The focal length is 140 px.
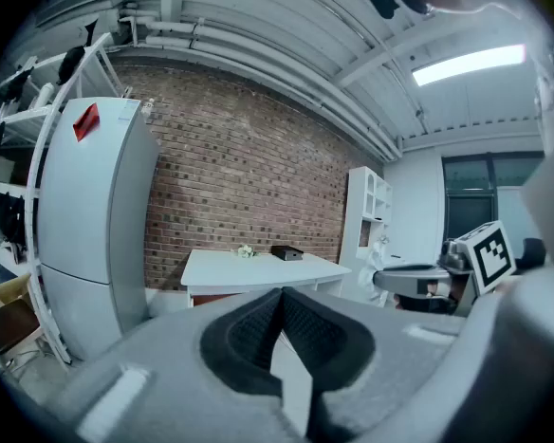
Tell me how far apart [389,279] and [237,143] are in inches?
55.90

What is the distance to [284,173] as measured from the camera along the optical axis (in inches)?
57.12

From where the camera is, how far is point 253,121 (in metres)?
1.25

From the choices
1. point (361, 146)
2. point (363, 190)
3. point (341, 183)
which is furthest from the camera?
point (361, 146)

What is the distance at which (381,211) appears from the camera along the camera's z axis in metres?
2.00

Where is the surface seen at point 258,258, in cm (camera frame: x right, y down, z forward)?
(-15.7, 31.1, 118.0)

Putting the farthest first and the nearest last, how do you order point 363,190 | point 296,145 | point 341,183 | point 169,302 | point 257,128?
point 341,183, point 363,190, point 296,145, point 257,128, point 169,302

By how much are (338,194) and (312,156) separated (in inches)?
25.13

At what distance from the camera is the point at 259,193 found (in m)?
1.35

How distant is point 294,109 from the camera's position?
145.3cm

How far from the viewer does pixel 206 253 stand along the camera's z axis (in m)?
1.07

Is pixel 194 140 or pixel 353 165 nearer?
pixel 194 140

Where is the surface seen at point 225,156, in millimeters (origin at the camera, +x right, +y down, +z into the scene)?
(-461, -578, 1171)

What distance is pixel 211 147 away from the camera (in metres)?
1.11

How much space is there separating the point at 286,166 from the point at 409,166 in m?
2.58

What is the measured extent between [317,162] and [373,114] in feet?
4.82

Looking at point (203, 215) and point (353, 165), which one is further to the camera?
point (353, 165)

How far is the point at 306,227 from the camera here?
163.6cm

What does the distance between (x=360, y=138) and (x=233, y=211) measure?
2.35 metres

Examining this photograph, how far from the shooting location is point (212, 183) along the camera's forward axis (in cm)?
114.8

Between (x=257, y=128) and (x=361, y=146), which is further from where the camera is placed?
(x=361, y=146)

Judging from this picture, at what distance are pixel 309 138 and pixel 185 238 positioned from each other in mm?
1703

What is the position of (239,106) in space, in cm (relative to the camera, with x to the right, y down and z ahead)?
(-38.1, -113.0, 117.2)
